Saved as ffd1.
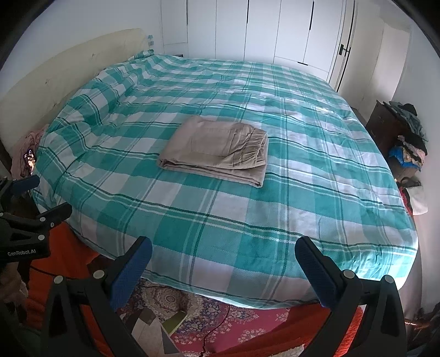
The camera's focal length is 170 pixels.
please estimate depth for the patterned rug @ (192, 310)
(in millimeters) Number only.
596
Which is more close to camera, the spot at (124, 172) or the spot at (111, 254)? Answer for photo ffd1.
spot at (111, 254)
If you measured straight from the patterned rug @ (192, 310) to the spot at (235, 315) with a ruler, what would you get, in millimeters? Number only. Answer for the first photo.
193
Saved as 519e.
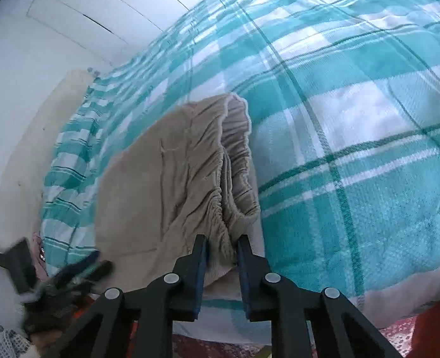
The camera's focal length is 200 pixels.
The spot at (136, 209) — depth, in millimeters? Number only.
205
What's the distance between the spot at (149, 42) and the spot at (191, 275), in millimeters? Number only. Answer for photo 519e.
2444
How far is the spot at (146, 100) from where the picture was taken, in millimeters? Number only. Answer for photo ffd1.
725
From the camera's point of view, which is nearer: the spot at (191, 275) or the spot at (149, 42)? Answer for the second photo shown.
spot at (191, 275)
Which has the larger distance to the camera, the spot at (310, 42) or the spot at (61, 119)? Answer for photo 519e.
spot at (61, 119)
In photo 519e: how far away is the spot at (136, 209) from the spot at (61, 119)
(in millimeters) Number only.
1393
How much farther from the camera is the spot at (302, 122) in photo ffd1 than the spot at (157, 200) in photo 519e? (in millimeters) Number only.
439
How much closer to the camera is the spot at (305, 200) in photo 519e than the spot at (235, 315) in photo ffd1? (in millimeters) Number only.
457
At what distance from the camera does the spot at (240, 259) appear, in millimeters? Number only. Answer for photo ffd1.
304
